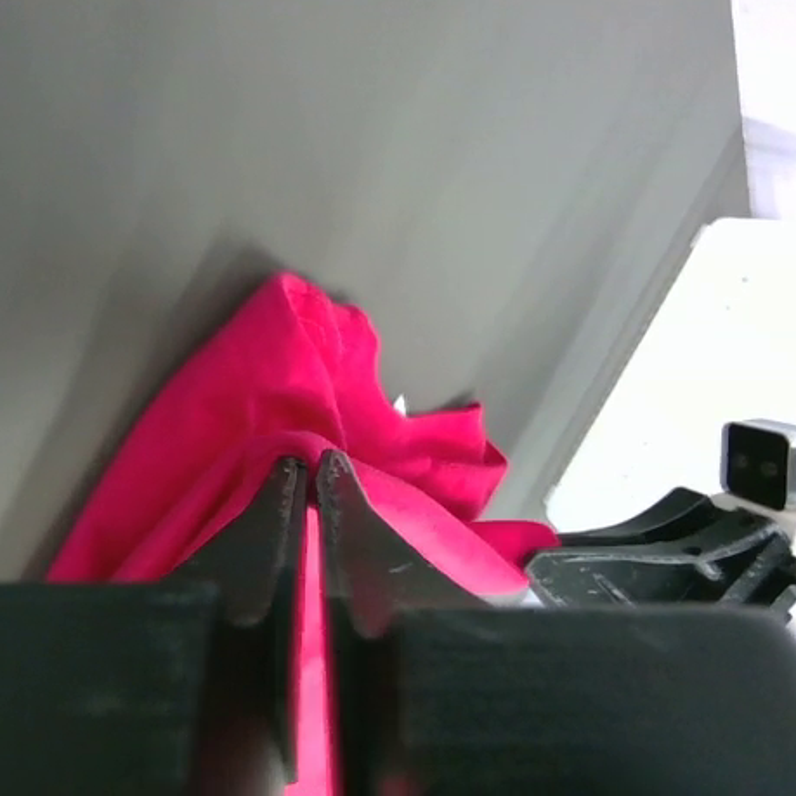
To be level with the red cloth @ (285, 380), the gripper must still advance 2.2 centimeters.
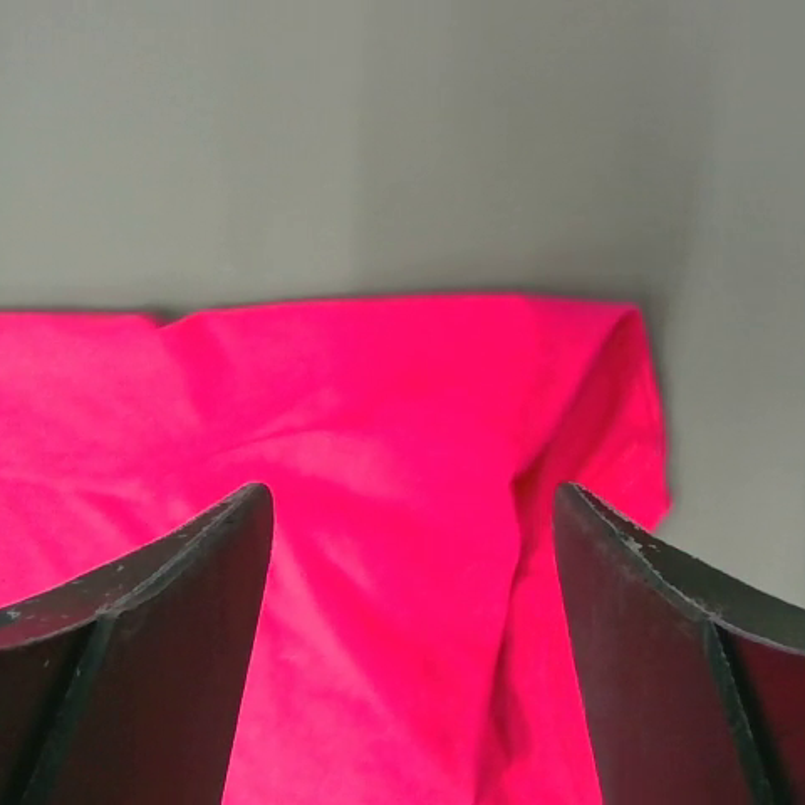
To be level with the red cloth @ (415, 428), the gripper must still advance 8.2 centimeters.
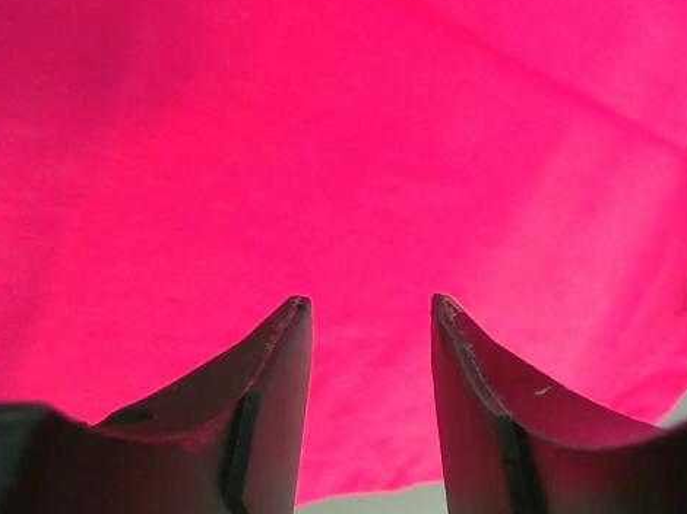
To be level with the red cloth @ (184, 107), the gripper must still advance 7.5 centimeters.
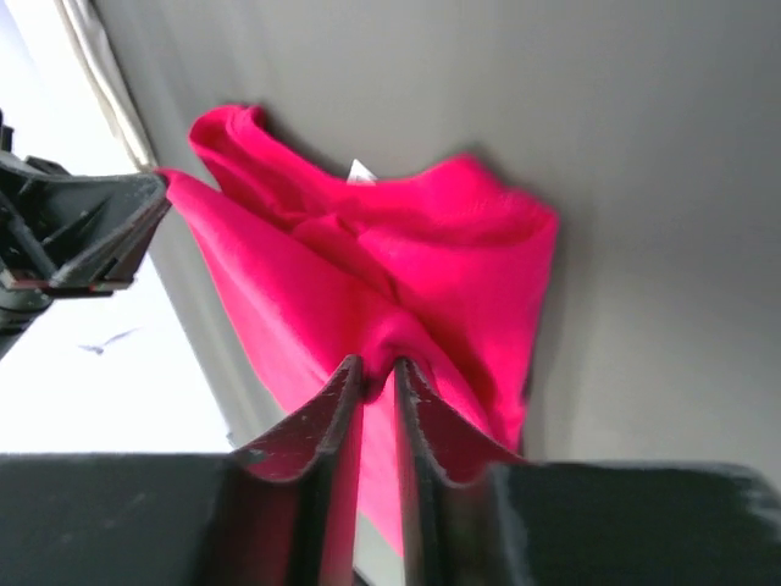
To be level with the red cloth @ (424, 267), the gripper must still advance 3.9 centimeters.
